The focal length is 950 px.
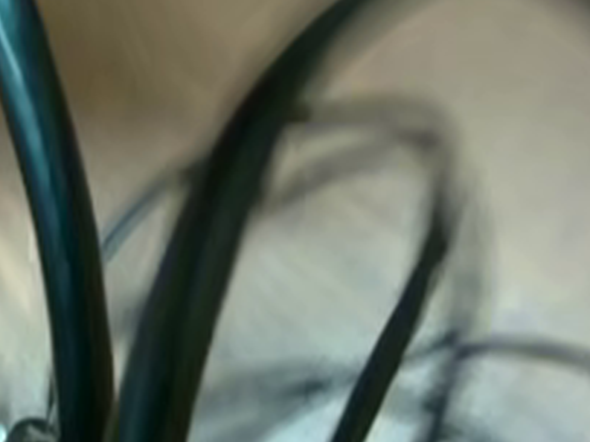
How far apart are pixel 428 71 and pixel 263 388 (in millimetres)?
123

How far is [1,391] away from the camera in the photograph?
29.8cm

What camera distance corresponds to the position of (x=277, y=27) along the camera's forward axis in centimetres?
33.5

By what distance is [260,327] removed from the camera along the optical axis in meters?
0.313

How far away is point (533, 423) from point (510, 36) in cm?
13.0

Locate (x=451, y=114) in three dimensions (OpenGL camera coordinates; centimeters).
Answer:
(5.2, 3.7, -33.7)

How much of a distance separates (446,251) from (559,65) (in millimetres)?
79

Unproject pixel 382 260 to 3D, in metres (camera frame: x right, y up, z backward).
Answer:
(0.027, -0.012, -0.323)

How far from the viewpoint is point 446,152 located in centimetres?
33.3

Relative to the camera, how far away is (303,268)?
31.8cm

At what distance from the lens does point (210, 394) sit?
30.5cm

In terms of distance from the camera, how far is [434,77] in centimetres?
33.9

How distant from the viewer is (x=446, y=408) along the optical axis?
0.315 meters

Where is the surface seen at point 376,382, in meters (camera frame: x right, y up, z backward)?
(0.024, -0.050, -0.314)

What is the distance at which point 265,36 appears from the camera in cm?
33.4
